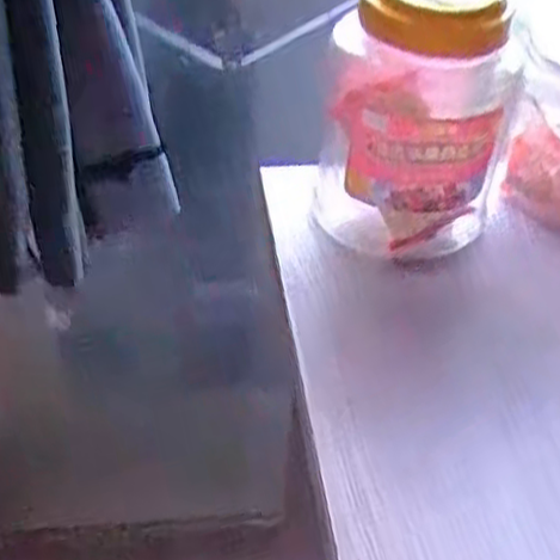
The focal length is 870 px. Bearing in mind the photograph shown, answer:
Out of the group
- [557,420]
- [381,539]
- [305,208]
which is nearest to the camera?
[381,539]

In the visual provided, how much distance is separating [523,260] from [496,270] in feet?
0.07

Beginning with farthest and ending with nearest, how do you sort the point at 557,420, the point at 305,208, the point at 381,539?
the point at 305,208, the point at 557,420, the point at 381,539

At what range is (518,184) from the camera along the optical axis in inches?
23.32

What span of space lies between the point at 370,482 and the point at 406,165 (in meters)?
0.19

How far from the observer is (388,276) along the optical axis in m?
0.57

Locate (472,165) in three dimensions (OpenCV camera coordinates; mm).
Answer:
(117, -70, 529)

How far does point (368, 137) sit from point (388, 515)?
0.21m

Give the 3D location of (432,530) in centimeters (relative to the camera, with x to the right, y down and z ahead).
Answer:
(7.7, 12.6, 42.9)

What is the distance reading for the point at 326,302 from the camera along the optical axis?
552 millimetres

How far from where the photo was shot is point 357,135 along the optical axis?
513 millimetres

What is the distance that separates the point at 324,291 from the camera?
55.4cm

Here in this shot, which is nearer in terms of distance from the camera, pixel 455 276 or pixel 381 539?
pixel 381 539

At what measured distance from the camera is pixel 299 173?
60.3cm

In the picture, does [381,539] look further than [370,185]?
No

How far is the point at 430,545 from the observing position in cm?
42.1

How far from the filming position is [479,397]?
512 mm

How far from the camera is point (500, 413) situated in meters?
0.50

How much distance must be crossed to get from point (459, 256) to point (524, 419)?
0.436ft

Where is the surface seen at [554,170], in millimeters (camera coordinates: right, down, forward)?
(189, -76, 594)

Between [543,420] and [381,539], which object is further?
[543,420]

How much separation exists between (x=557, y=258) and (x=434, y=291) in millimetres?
89

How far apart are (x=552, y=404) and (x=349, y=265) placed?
6.16 inches
